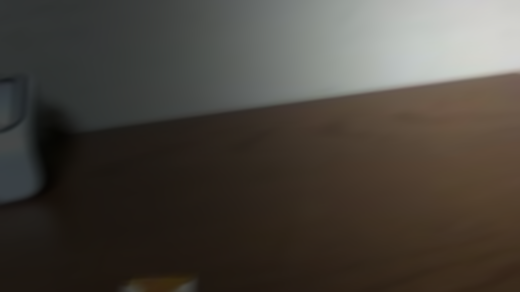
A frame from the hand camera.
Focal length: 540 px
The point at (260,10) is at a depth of 22.7 inches.
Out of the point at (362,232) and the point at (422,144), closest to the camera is the point at (362,232).
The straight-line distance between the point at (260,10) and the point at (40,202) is 11.5 inches.
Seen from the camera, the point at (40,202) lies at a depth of 19.2 inches.
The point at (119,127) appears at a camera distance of 24.3 inches.
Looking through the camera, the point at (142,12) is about 22.4 inches away.
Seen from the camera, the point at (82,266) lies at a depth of 15.5 inches.
